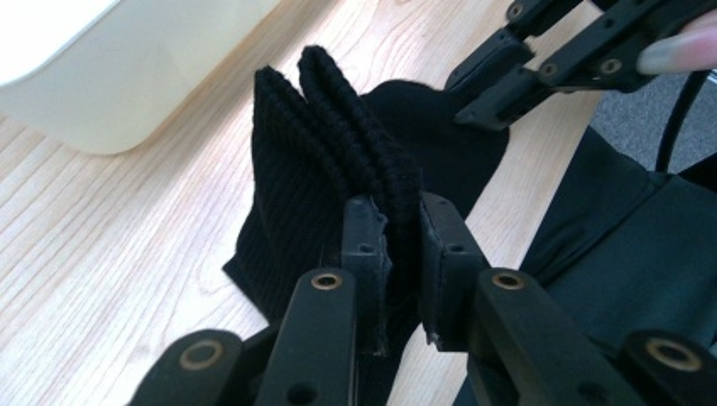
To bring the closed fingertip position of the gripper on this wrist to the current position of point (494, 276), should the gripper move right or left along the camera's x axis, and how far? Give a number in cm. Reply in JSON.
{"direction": "right", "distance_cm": 1.7}

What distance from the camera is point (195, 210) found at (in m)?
0.18

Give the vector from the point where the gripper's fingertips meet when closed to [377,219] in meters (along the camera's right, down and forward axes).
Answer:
(-0.005, -0.003, -0.020)

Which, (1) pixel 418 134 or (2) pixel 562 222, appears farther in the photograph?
(2) pixel 562 222

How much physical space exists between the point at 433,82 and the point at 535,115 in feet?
0.20

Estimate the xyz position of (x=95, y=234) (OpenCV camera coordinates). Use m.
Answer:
(-0.125, 0.015, 0.173)

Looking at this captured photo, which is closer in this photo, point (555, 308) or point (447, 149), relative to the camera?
point (555, 308)

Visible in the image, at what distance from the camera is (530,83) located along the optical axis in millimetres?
153

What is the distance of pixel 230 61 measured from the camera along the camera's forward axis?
0.660ft

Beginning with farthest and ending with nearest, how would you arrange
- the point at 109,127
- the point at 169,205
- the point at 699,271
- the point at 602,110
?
the point at 602,110
the point at 699,271
the point at 169,205
the point at 109,127

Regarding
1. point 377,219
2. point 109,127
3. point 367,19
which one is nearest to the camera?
point 377,219

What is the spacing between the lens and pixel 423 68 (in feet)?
0.70

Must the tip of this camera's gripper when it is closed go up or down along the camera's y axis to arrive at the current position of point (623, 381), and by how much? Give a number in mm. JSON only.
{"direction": "down", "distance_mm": 16}

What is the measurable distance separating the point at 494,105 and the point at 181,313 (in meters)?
0.17

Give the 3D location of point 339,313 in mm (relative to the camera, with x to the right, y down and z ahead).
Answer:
(-3, 19, 64)

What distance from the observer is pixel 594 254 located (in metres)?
0.26

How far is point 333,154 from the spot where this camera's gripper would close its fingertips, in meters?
0.03

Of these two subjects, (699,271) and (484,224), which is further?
(699,271)

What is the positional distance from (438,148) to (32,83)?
164mm

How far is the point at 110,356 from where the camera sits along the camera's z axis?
16.2cm

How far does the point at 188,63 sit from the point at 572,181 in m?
0.27

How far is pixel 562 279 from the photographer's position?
257 millimetres

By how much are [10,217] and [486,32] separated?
27.1 centimetres

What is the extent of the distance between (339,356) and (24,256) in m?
0.19

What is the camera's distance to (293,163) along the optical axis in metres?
0.14

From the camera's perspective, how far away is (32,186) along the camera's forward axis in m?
0.17

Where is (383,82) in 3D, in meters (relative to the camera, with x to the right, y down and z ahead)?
(0.014, -0.069, 0.208)
